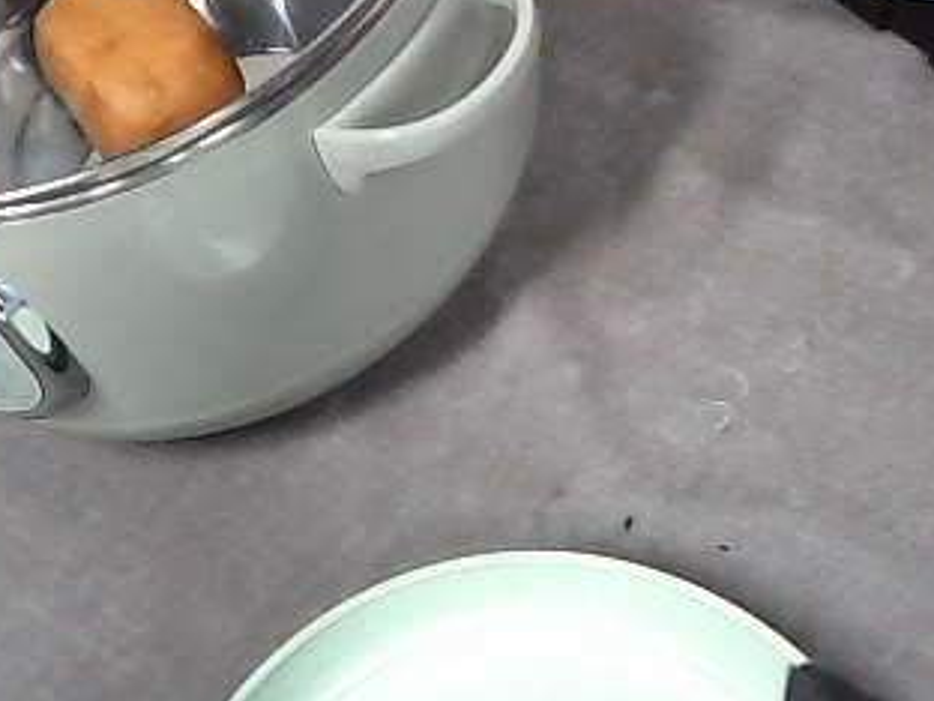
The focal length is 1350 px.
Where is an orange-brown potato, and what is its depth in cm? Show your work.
Location: (124, 49)
Endpoints: (66, 101), (193, 11)
Apparent size = √((193 − 66)² + (101 − 11)²) = 156 px
True size ≈ 5.0 cm
Depth = focal length × true size ÷ apparent size = 1350 × 5.0 ÷ 156 = 43.3 cm
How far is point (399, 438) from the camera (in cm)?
43.8
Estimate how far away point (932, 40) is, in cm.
45.4
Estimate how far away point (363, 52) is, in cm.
35.2
